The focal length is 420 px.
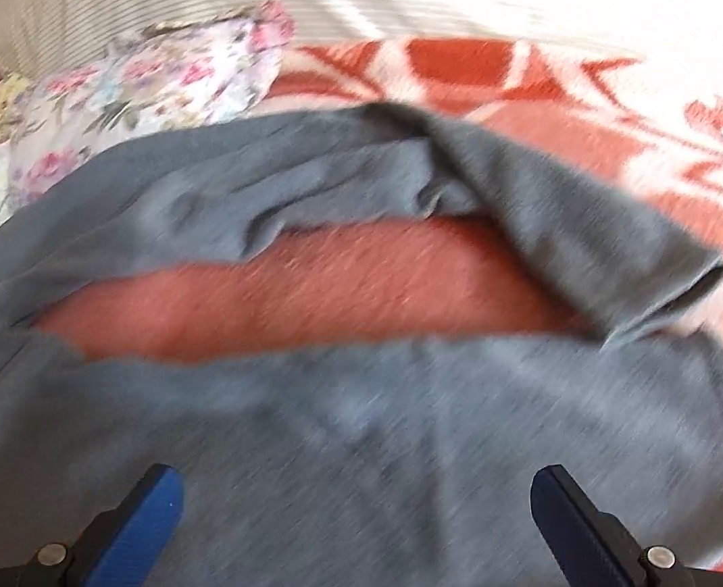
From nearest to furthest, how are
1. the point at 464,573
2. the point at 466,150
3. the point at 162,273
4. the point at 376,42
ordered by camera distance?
the point at 464,573, the point at 466,150, the point at 162,273, the point at 376,42

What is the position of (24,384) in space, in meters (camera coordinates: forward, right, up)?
(0.233, -0.255, -0.059)

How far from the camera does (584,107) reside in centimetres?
37.4

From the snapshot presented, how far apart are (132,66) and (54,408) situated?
0.415 m

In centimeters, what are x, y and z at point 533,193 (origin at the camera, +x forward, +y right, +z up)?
(24.2, 10.7, 6.5)

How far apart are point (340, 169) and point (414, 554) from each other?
255 millimetres

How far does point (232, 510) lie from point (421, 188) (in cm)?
23.2

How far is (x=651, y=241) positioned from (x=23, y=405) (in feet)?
1.452

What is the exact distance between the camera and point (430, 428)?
18.2 cm

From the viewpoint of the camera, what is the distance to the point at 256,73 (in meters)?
0.431

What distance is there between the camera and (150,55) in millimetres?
411

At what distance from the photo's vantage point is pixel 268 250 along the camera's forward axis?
0.305 m

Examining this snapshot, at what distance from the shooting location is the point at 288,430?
0.199 meters

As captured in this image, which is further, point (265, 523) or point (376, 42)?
point (376, 42)

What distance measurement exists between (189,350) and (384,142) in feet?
0.720

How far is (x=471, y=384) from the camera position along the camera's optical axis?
0.183 m

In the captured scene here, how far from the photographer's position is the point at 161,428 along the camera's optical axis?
0.710 feet

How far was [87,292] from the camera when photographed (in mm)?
319

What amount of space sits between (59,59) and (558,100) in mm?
739

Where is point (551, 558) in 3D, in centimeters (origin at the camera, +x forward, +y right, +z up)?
(13.1, 7.9, -10.5)

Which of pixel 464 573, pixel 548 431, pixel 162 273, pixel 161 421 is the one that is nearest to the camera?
pixel 464 573

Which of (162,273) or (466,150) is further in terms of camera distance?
(162,273)
